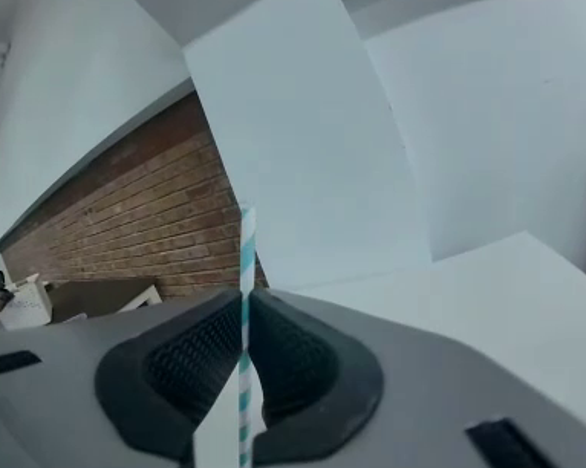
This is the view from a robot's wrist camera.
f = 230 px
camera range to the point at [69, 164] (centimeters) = 73.5
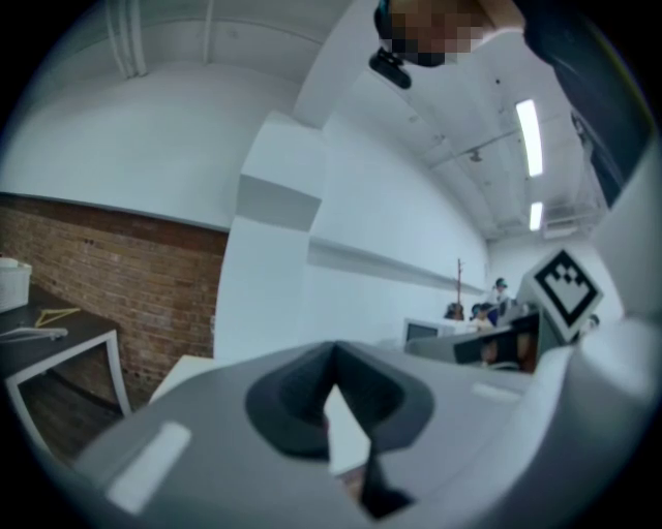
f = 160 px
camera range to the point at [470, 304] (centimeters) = 247.4
